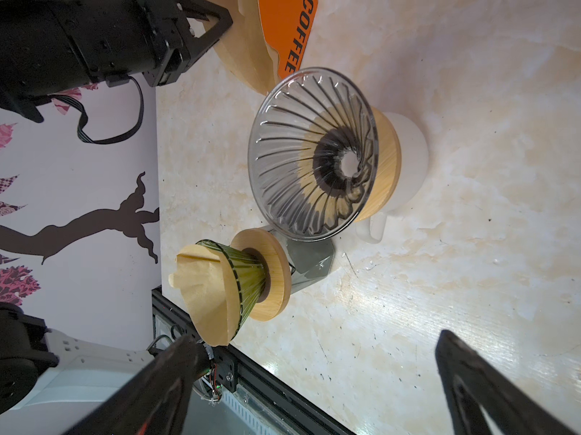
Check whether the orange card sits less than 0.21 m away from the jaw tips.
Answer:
No
